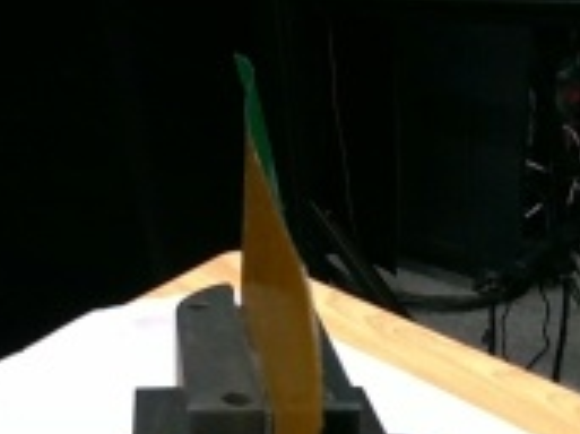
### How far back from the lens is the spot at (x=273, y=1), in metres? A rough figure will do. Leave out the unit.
1.52

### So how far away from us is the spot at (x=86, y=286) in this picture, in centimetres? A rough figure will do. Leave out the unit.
149

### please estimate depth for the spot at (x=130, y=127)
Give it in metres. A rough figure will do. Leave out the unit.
1.48

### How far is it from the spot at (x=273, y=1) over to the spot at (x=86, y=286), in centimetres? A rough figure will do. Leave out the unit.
69

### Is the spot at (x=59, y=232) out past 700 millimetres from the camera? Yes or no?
Yes.

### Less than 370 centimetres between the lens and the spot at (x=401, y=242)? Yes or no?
Yes.

